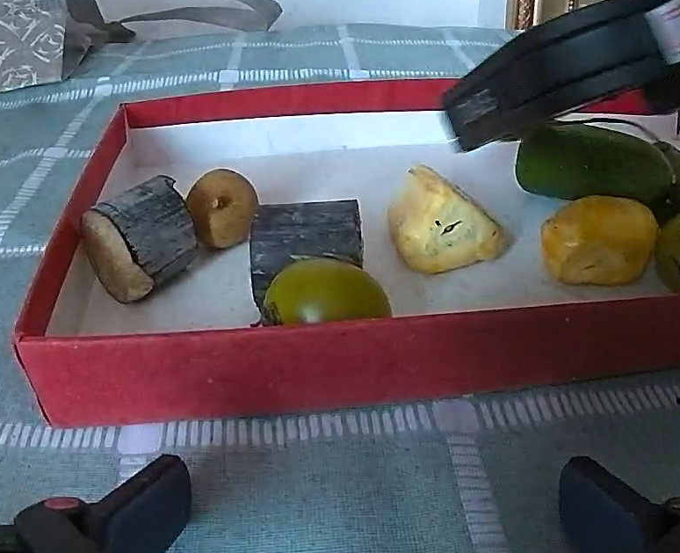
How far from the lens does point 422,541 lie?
0.15 meters

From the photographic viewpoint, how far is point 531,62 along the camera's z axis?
5.56 inches

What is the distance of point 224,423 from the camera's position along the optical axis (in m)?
0.18

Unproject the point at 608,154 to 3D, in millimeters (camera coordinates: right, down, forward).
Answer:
(108, -50, 248)

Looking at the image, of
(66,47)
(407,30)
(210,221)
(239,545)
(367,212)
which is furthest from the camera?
(407,30)

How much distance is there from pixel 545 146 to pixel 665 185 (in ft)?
0.18

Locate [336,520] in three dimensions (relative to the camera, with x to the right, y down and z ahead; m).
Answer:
(-0.001, 0.059, 0.153)

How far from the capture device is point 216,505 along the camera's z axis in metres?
0.16

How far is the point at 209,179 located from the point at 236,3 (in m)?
0.37

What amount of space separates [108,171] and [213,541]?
180 millimetres

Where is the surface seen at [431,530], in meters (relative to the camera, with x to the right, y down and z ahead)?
(0.022, 0.061, 0.150)

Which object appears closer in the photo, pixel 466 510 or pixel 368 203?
pixel 466 510

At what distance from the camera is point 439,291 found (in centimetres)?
22.7

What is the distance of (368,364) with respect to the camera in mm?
172

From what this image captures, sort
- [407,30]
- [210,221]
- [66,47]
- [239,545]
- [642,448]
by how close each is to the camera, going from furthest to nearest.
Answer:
[407,30] → [66,47] → [210,221] → [642,448] → [239,545]

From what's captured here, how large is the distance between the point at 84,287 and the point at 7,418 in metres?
0.06

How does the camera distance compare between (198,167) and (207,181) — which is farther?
(198,167)

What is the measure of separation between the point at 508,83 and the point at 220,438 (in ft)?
0.39

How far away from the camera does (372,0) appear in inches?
28.81

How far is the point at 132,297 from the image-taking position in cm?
22.0

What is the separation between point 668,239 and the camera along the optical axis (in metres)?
0.22

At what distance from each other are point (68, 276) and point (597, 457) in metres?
0.17

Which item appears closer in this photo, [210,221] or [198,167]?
[210,221]
